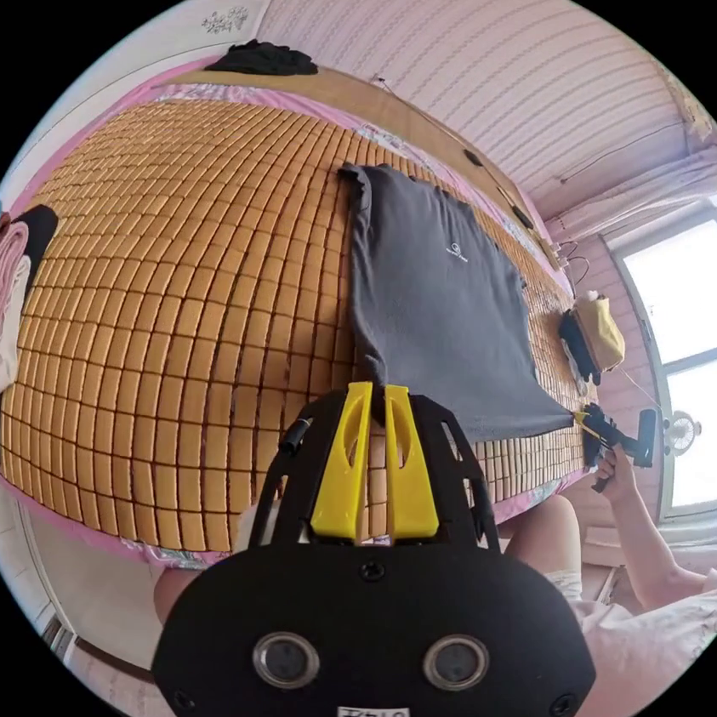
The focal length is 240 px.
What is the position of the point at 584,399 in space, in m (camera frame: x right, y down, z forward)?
(0.791, 0.123, 0.591)

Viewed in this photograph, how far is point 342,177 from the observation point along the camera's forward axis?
33.8 centimetres

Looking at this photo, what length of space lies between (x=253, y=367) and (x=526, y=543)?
579mm

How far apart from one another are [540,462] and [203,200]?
699 mm

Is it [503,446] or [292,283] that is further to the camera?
[503,446]

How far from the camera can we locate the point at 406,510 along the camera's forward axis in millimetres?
59

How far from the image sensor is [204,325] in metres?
0.190

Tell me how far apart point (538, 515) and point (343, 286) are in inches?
23.88

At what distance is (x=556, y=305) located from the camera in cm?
67.8

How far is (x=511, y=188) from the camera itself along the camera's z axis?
1.000m

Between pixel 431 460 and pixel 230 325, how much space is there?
201mm

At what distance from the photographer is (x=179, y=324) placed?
18.0 cm

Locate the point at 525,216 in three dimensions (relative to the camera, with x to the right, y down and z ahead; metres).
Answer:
(0.717, -0.659, 0.802)

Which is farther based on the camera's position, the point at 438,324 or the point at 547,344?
the point at 547,344

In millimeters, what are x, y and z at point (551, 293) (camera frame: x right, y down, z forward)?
(708, -265, 694)

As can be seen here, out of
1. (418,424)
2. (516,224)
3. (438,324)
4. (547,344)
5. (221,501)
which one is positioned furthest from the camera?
(516,224)

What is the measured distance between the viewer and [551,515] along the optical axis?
1.119ft

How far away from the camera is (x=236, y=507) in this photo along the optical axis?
15.8 cm

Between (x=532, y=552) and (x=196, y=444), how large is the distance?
571mm

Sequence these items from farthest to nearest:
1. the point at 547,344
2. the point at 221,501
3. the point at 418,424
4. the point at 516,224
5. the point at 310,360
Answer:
the point at 516,224 → the point at 547,344 → the point at 310,360 → the point at 221,501 → the point at 418,424

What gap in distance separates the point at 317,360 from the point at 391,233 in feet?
0.709

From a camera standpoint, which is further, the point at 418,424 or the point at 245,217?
the point at 245,217

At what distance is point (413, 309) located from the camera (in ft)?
0.974
